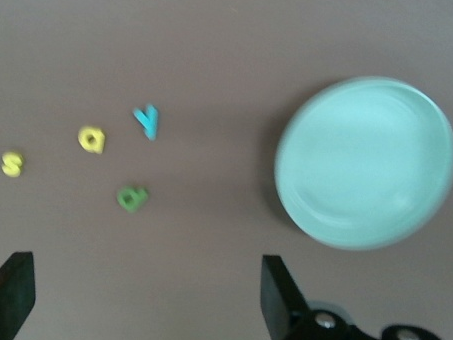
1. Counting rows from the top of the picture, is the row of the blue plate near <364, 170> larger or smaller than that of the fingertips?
The row number is smaller for the blue plate near <364, 170>.
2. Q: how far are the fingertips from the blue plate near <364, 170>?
The blue plate near <364, 170> is 368 mm away.
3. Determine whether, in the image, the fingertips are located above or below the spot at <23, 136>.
In the image, the fingertips are below the spot at <23, 136>.
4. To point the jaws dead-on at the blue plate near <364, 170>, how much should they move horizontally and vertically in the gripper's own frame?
Move 233 mm to the right and 29 mm down.
